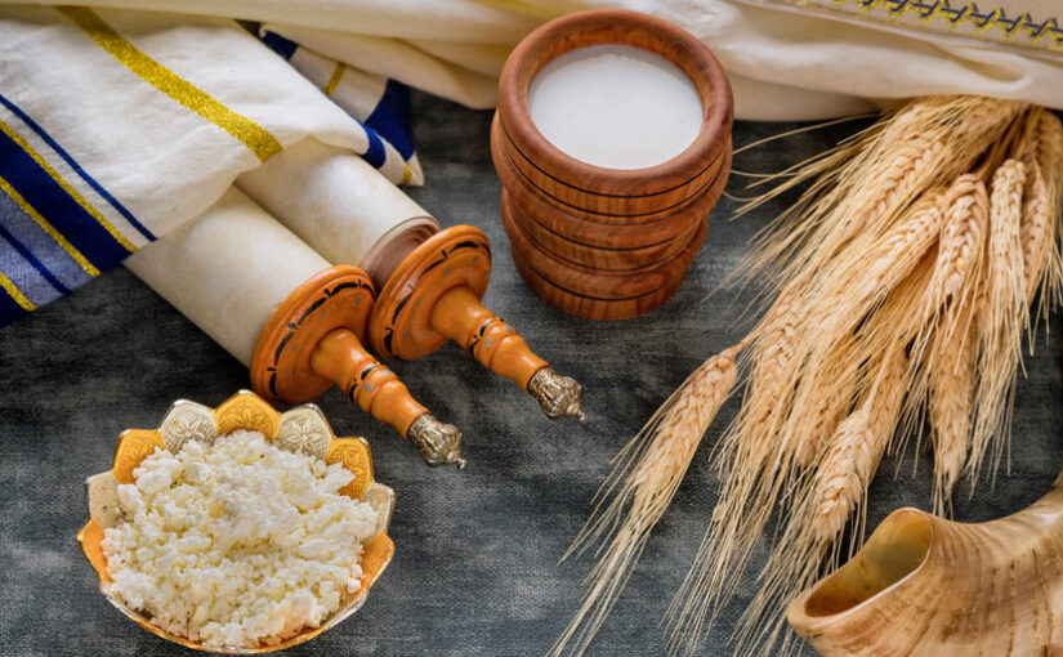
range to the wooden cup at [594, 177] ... 26.6 in
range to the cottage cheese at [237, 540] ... 25.8 in
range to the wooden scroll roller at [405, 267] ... 27.9 in
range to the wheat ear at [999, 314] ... 28.5 in
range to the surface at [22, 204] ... 28.9 in
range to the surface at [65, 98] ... 29.2 in
